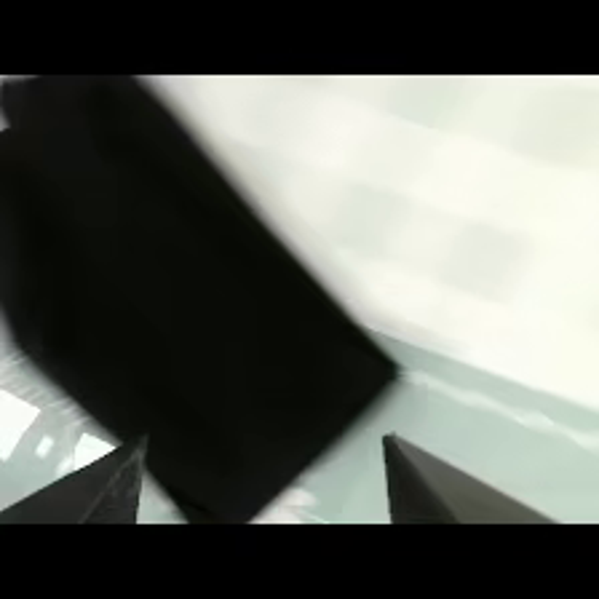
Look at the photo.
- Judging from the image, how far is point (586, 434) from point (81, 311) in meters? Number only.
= 0.350
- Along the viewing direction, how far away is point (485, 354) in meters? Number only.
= 0.365
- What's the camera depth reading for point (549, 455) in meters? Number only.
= 0.364
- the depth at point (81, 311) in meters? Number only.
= 0.465
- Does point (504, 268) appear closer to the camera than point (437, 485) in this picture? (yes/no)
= no
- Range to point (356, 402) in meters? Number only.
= 0.403
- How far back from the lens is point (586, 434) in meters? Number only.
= 0.354
